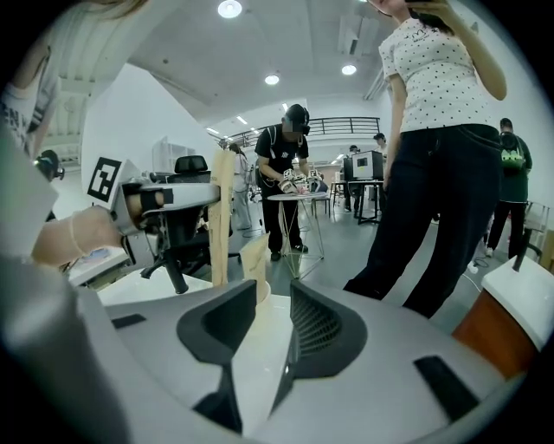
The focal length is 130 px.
<question>The toothbrush at pixel [220, 217] vs the surface at [190, 135]: is the first one nearer the camera?
1) Yes 2) No</question>
<answer>1</answer>
<question>Okay, how far behind the surface at [377, 125] does the surface at [312, 101] sit?
1) 1.27 metres 2) 0.86 metres</question>
<answer>2</answer>
<question>Which is closer to where the photo was taken from, the surface at [357, 204] or the surface at [214, 251]?
1) the surface at [214, 251] 2) the surface at [357, 204]</question>
<answer>1</answer>
<question>For the log: distance between the toothbrush at pixel [220, 217] and the surface at [257, 231]?
1) 1.07 metres 2) 2.09 metres 3) 7.88 metres 4) 4.05 metres</question>
<answer>2</answer>
<question>distance camera the surface at [257, 231]
1) 3.26 metres 2) 1.53 metres 3) 2.23 metres 4) 1.04 metres</question>
<answer>3</answer>
